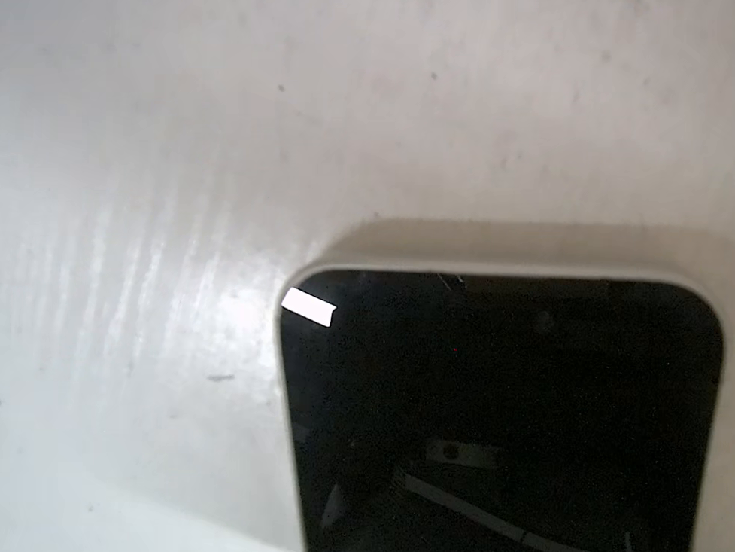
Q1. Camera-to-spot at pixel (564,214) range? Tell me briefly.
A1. Close to 7.8cm.

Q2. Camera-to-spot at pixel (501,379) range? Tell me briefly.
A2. Close to 7.9cm.

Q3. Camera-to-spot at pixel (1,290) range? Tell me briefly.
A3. Close to 10.9cm.

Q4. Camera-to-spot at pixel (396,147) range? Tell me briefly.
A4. Close to 8.2cm.

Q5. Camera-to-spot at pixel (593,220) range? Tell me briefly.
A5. Close to 7.7cm.

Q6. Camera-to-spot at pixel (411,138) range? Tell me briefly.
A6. Close to 8.1cm.

